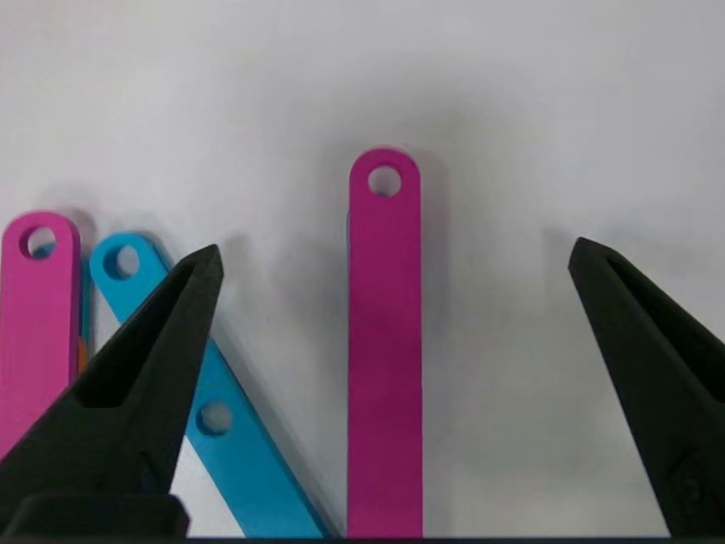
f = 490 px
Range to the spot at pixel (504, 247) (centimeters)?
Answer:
The depth is 15.0 cm.
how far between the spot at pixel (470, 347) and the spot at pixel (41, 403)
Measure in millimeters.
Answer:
About 119 mm, straight-line.
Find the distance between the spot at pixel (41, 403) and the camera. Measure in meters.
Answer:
Close to 0.129 m.
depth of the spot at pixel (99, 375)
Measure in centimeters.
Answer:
It's roughly 8.5 cm from the lens.
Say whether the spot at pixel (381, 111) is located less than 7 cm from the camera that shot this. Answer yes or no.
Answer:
No.
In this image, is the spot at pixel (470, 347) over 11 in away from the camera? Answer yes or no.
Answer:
No.
